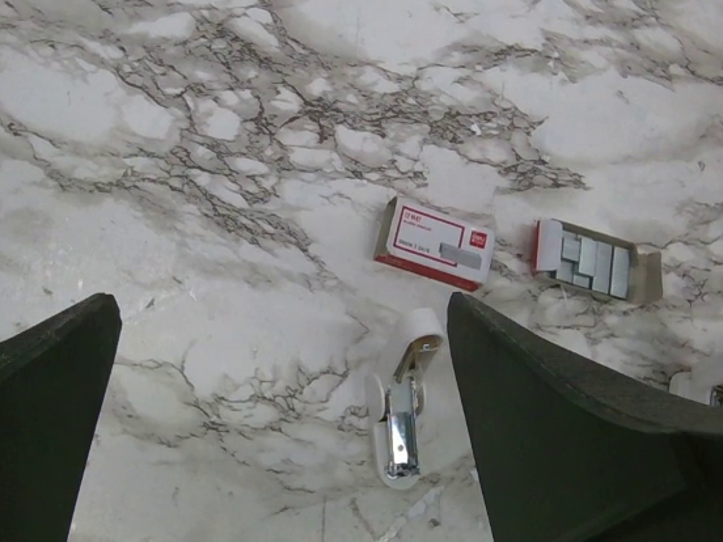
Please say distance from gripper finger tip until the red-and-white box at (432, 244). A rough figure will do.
roughly 21 centimeters
